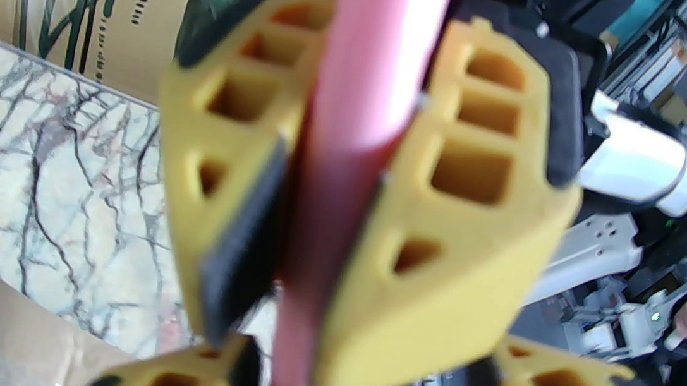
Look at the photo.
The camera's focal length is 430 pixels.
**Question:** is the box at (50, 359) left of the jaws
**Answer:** yes

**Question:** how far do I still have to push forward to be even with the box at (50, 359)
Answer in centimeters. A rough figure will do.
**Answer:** 3

